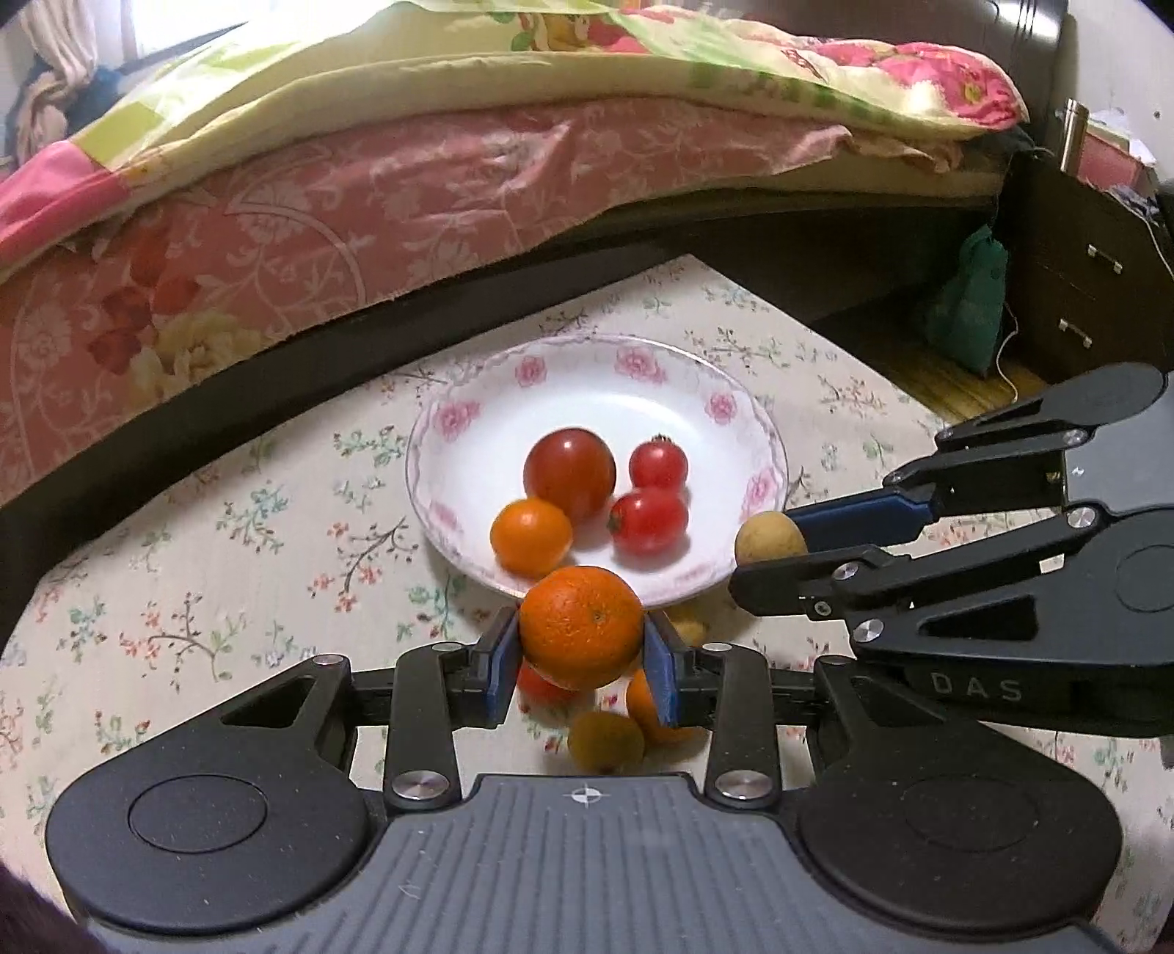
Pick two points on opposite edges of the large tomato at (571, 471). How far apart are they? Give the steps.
True size: about 4.1 cm
Opposite edges: (533, 447), (611, 497)
Size in the image = sqrt((611 - 533)^2 + (497 - 447)^2) = 93 px
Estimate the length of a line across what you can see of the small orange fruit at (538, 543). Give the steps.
True size: about 3.3 cm
Opposite edges: (493, 521), (565, 556)
Size in the image = sqrt((565 - 493)^2 + (556 - 521)^2) = 80 px
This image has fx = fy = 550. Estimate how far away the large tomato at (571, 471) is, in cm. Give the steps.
Depth = focal length * true size / size in the image = 550 * 4.1 / 93 = 24.2 cm
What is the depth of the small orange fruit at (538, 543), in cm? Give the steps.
Depth = focal length * true size / size in the image = 550 * 3.3 / 80 = 22.7 cm
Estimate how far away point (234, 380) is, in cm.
27.8
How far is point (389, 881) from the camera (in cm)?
4.2
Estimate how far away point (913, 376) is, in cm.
85.5
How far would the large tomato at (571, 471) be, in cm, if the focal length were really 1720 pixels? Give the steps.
Depth = focal length * true size / size in the image = 1720 * 4.1 / 93 = 75.8 cm
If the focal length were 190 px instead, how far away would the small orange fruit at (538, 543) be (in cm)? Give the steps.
Depth = focal length * true size / size in the image = 190 * 3.3 / 80 = 7.8 cm
